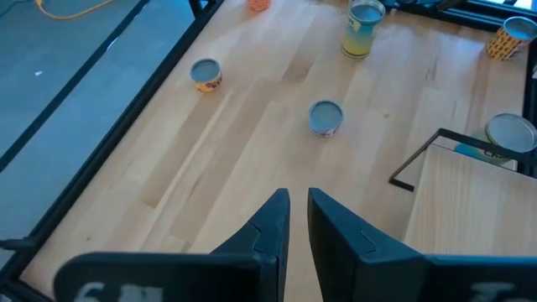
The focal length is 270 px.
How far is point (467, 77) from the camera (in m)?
0.575
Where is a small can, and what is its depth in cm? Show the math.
Location: (205, 74)
Edges: (201, 59), (211, 90)
Size in pixels = √((211 - 201)² + (90 - 59)²) = 33 px
Real size ≈ 7.2 cm
Depth = focal length · real size / size in pixels = 270 · 7.2 / 33 = 58.9 cm
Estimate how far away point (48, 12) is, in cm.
204.9
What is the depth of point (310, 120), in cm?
51.6
